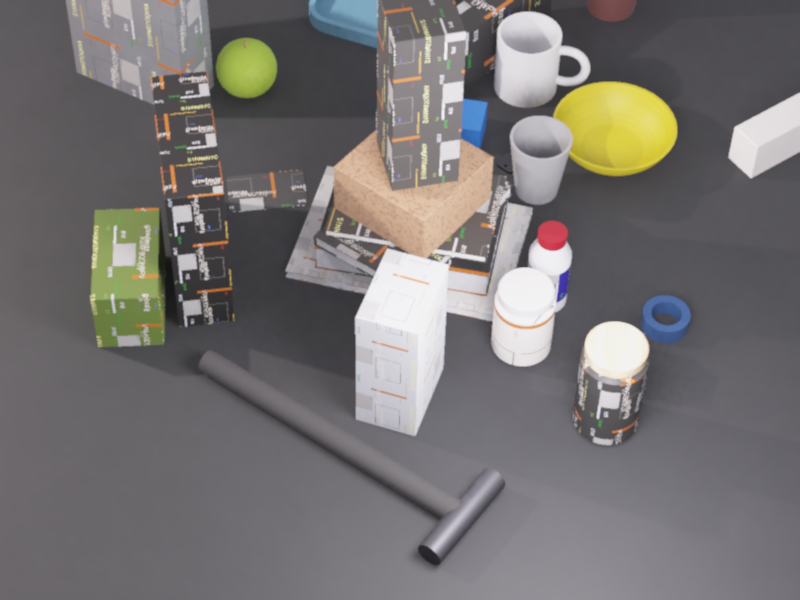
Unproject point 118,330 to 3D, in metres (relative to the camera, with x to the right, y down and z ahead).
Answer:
(-0.289, 0.031, 2.011)

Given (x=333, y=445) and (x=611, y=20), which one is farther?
(x=611, y=20)

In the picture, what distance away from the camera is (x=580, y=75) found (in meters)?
2.246

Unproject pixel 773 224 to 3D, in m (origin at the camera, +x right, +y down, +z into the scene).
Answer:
(0.411, -0.083, 2.154)

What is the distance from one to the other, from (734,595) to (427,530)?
298 millimetres

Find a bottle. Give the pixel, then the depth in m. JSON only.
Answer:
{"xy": [552, 258], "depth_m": 2.007}

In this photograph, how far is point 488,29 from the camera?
224.3cm

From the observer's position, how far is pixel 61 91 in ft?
7.448

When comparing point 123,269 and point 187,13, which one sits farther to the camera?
point 187,13

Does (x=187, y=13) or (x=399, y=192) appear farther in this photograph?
(x=187, y=13)

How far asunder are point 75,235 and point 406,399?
0.447m

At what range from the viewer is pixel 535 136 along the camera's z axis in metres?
2.157

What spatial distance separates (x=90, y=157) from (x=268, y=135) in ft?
0.663

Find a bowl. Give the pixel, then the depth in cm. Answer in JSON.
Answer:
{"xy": [617, 127], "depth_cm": 224.0}

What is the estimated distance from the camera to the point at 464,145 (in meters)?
2.042

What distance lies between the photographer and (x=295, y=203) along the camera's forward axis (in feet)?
7.094

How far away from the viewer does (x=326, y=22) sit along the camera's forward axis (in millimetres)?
2326

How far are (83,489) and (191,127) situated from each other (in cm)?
37.4

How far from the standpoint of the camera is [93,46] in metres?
2.238
